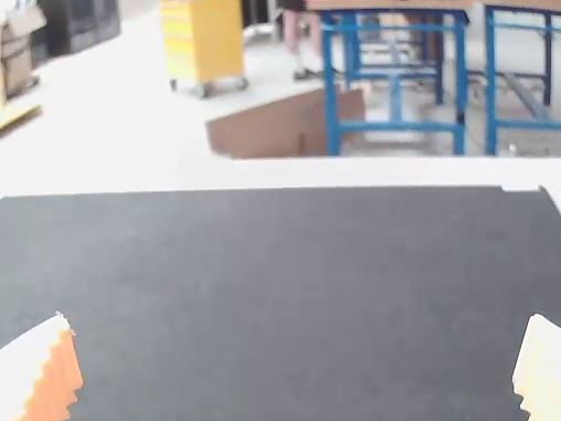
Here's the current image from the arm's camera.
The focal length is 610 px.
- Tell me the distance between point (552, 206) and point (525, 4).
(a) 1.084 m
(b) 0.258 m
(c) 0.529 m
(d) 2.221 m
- d
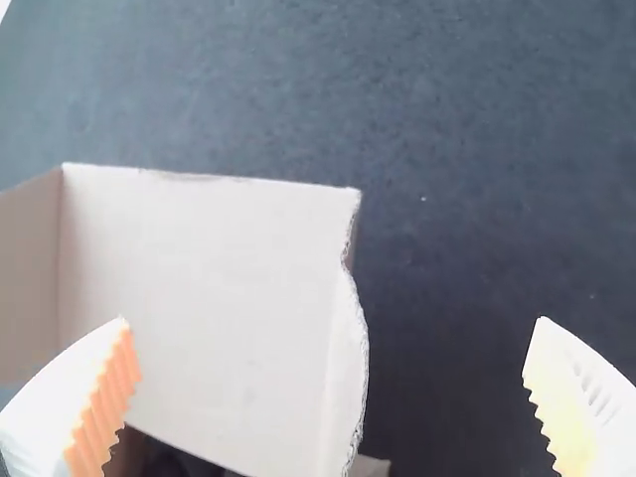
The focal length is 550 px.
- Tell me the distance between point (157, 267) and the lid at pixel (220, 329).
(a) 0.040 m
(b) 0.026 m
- a
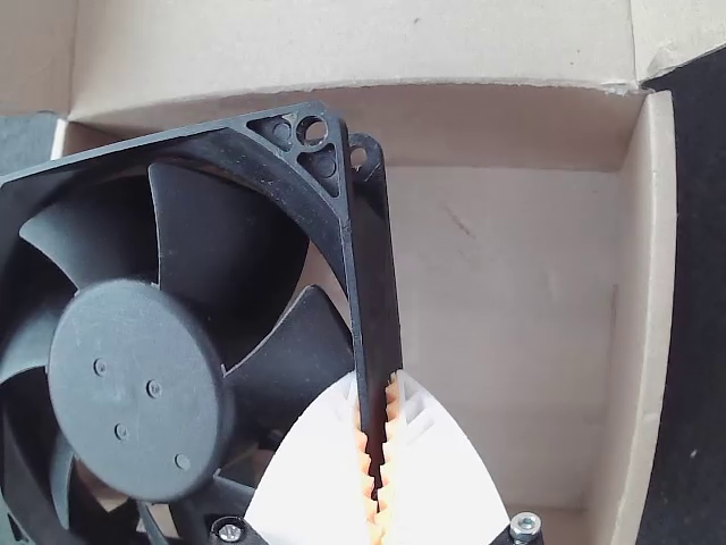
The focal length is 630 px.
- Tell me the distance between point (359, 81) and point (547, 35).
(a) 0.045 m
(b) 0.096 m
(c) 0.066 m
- a
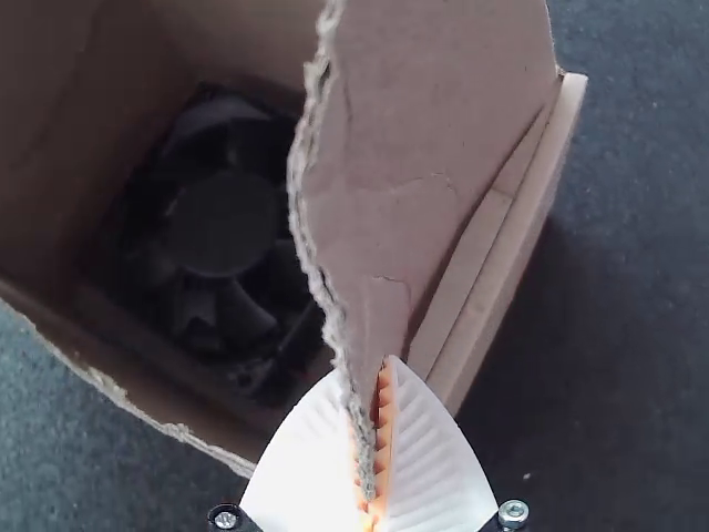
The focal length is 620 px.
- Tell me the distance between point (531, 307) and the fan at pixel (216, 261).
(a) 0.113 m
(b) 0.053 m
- a
